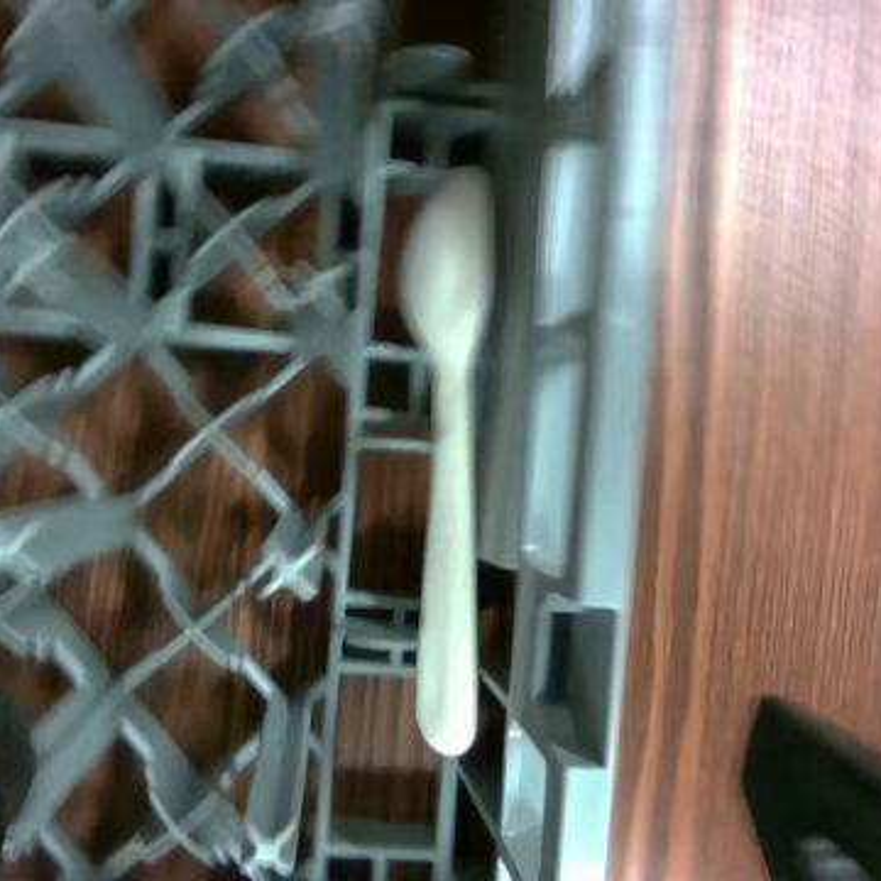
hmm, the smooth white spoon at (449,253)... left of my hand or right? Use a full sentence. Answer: In the photo, the smooth white spoon at (449,253) is found to the right of the gripper.
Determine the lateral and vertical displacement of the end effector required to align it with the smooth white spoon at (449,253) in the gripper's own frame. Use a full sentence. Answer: It's 2 cm to the right and 3 cm up in the gripper's frame.
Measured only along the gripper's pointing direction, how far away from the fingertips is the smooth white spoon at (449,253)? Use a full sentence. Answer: To be level with the smooth white spoon at (449,253), the gripper must still advance 14 cm.
